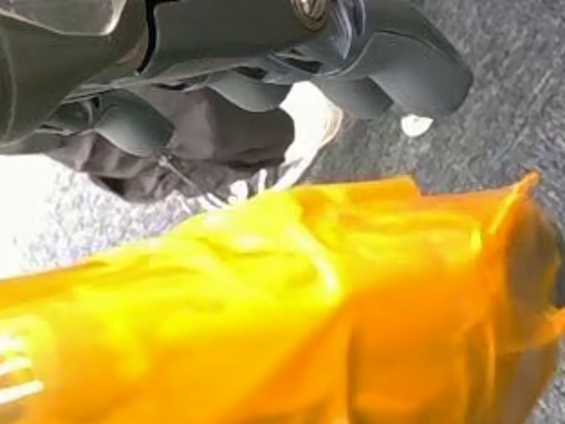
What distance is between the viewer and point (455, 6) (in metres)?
0.863

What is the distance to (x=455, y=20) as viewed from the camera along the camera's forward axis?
85.8 cm

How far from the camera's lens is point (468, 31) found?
839 millimetres

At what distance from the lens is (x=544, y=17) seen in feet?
2.522

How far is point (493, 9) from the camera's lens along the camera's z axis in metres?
0.821
